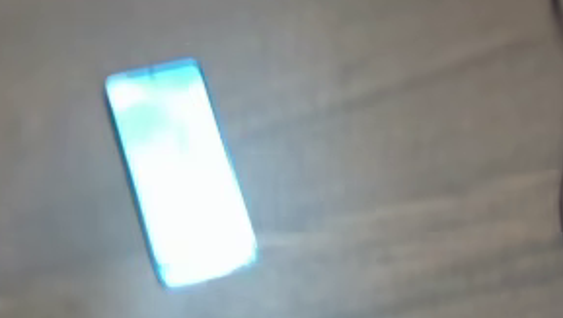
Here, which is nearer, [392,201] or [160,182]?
[160,182]

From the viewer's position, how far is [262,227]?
474mm

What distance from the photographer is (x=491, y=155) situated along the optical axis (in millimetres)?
535

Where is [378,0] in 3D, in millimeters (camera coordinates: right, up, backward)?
(80, 130, -540)

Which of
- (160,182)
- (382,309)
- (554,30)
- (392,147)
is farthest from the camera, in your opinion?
(554,30)

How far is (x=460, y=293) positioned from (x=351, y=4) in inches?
9.81

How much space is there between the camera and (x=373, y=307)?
0.482 meters

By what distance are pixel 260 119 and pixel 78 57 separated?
0.468ft

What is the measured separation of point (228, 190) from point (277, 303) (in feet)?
0.299

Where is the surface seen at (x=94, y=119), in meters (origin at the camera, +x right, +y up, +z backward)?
(-0.137, 0.028, -0.461)

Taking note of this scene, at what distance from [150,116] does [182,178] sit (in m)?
0.051

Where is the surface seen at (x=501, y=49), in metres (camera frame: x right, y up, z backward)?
(0.188, 0.093, -0.560)

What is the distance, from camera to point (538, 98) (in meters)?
0.558

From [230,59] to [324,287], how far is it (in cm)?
18.9

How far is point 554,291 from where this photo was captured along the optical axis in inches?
20.52

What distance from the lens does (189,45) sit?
19.35 inches

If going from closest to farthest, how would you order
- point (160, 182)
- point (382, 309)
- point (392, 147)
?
point (160, 182) < point (382, 309) < point (392, 147)

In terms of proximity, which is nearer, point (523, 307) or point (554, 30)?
point (523, 307)

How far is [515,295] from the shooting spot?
20.17 inches

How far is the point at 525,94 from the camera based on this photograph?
55.5cm

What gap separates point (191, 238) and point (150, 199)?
0.040 m

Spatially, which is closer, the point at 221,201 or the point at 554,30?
the point at 221,201

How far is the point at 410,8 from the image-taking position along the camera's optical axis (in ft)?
1.792
